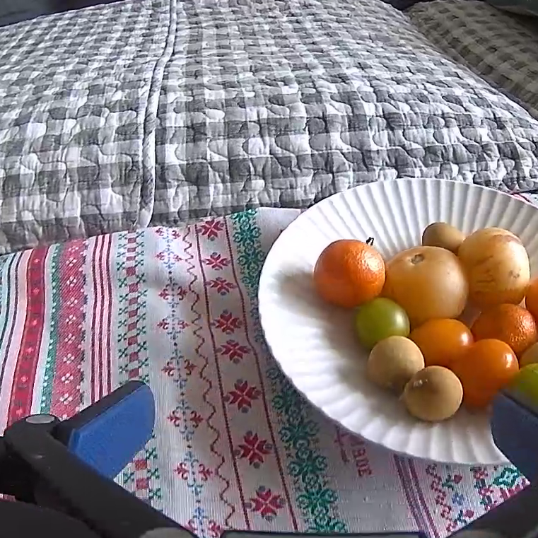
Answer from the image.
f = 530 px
Relative to the patterned cloth near 21,336, tell me if the white ribbed plate near 339,385 is right or left in the image.
right
With the mandarin near 350,272 as the goal, is the required motion of the patterned cloth near 21,336 to the left or to the right in the image?
right
Does the mandarin near 350,272 come in narrower than 8 cm?
yes
To get the white ribbed plate near 339,385 to the mandarin near 350,272, which way does it have to go in the frame: down or up?
up
